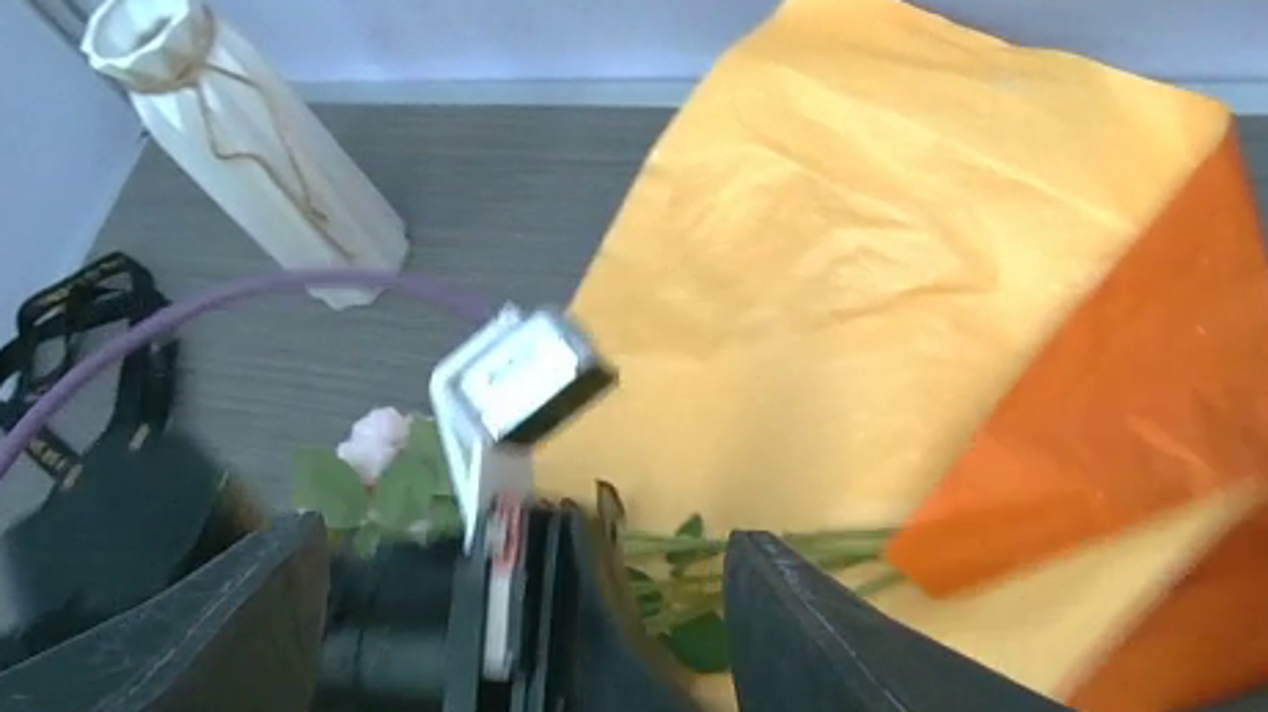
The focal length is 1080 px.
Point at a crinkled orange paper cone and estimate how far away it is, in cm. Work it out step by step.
Pixel: (1162, 399)
Opposite edges: (1053, 339), (1222, 485)
Size in pixels = √((1222 - 1053)² + (485 - 339)²) = 223 px
True size ≈ 9.8 cm
Distance from the camera = focal length × true size / size in pixels = 1080 × 9.8 / 223 = 47.5 cm
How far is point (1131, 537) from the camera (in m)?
0.452
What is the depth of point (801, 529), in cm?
55.6
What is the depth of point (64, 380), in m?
0.811
